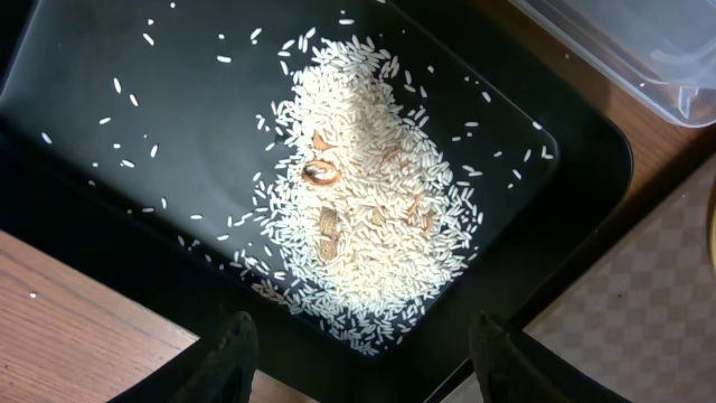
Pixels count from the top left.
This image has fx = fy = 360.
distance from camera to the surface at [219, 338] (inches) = 3.0
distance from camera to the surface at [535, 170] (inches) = 7.5
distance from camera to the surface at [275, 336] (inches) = 7.9
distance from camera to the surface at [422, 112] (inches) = 7.1
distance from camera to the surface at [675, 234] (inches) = 7.9
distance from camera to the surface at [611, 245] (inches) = 8.0
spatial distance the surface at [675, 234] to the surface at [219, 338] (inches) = 9.5
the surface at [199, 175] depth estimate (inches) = 7.4
